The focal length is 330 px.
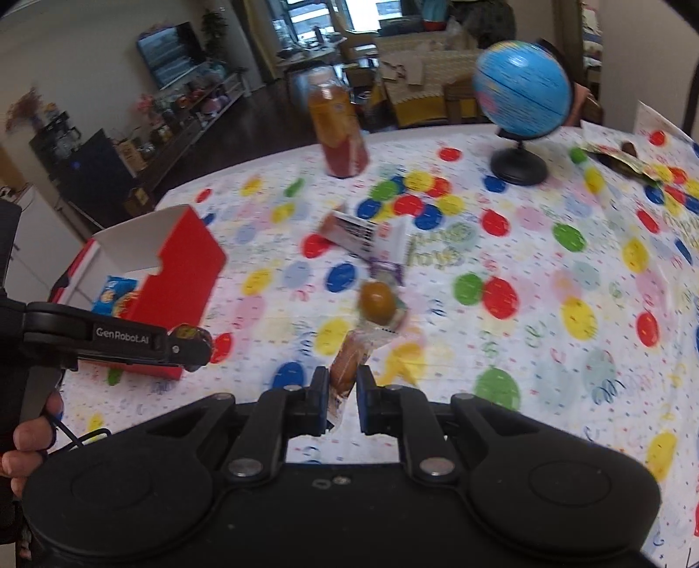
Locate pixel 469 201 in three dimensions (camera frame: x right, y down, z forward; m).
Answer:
(0.172, -0.131, 0.406)

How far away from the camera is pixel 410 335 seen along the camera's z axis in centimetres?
31.6

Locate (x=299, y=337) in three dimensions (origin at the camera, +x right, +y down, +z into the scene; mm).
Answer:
(-47, 43, 349)

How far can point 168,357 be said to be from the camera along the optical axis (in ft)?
0.54

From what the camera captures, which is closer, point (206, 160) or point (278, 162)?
point (278, 162)

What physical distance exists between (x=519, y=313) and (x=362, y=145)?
355 mm

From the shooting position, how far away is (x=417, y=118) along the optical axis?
1751mm

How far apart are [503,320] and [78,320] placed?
0.34m

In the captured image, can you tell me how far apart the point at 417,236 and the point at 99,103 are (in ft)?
10.14

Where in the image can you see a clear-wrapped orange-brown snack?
(347, 363)

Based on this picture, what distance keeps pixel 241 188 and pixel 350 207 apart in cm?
26.1

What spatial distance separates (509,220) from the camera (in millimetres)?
370

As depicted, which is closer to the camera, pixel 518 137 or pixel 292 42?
pixel 518 137

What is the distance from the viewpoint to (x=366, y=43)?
11.139ft

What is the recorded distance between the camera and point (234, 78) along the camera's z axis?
3.40 meters

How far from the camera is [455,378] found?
0.28 m

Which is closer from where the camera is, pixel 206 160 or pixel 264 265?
pixel 264 265

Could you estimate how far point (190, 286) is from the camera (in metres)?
0.39
